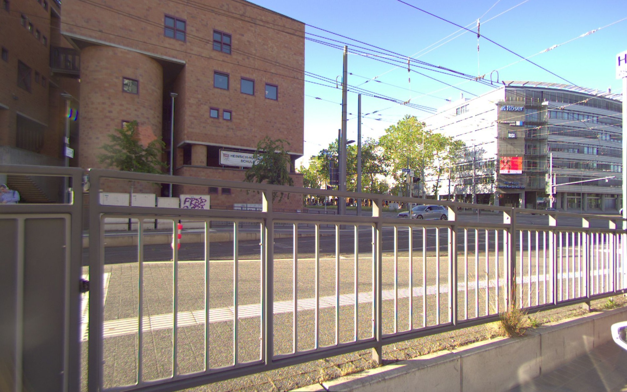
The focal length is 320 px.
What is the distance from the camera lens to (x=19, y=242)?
8515 mm

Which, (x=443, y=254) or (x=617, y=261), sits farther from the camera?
(x=443, y=254)

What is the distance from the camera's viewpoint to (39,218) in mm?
11073

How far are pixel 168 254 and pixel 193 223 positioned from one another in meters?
5.64

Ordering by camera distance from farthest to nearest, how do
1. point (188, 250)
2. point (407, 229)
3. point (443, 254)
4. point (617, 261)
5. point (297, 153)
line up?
point (297, 153)
point (407, 229)
point (188, 250)
point (443, 254)
point (617, 261)

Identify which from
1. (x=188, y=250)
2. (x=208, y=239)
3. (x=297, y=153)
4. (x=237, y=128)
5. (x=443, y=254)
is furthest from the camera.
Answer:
(x=297, y=153)

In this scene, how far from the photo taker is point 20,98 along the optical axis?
27438 mm

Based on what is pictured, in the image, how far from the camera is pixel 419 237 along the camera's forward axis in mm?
12466

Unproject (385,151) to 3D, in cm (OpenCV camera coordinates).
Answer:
(1341, -866, 6227)

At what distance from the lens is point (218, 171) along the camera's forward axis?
29586mm

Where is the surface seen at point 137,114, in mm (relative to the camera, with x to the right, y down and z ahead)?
(-14420, -6559, 26023)

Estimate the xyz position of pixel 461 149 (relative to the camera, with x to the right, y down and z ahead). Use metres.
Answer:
(28.79, -9.38, 63.65)

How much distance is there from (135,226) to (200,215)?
2.41 meters

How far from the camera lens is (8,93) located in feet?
85.0

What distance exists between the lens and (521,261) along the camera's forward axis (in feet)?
21.9

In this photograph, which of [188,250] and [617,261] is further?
[188,250]

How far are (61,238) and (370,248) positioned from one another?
8.80 m

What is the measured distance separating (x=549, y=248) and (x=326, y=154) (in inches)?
2643

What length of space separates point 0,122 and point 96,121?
8.25 m

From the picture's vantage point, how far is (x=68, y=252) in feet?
28.1

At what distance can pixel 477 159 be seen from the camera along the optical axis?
7103cm

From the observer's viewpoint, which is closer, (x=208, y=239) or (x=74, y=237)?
(x=74, y=237)

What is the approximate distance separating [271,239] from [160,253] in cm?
415
